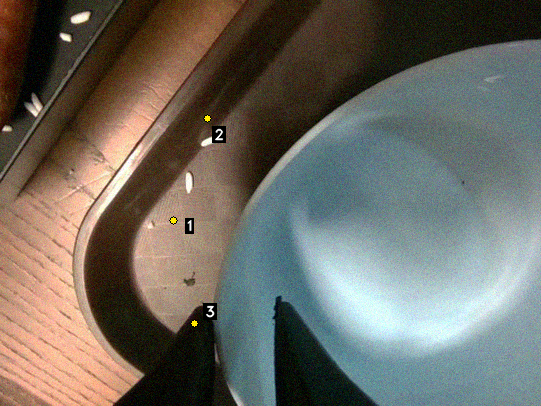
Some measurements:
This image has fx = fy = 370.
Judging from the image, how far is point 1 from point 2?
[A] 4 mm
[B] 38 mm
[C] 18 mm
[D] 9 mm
[B]
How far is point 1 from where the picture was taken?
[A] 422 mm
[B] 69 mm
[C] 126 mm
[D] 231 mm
[C]
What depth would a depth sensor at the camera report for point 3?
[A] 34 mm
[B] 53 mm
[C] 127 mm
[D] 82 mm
[D]
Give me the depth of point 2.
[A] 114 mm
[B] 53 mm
[A]
